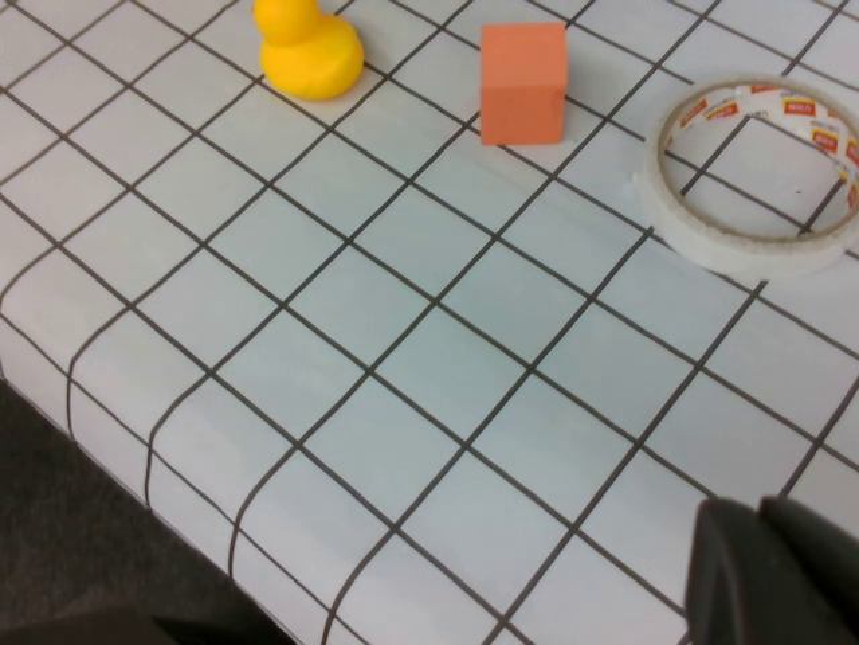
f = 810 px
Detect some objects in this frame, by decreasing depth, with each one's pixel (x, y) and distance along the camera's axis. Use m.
- yellow rubber duck: [306, 51]; 0.366 m
- white tape roll: [796, 106]; 0.350 m
- orange cube: [524, 74]; 0.334 m

